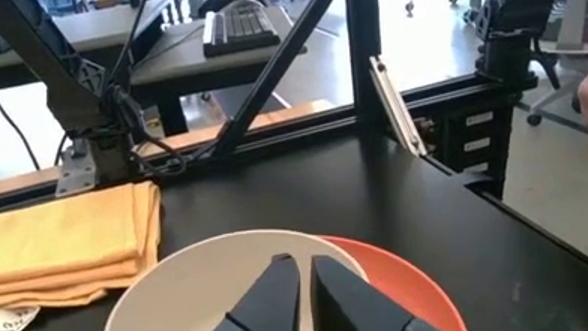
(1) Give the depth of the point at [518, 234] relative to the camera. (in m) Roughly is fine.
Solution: 0.44 m
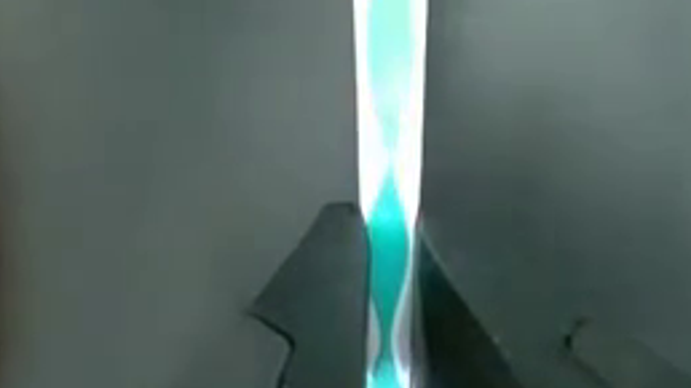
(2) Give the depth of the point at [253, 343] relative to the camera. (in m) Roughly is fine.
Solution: 0.07 m
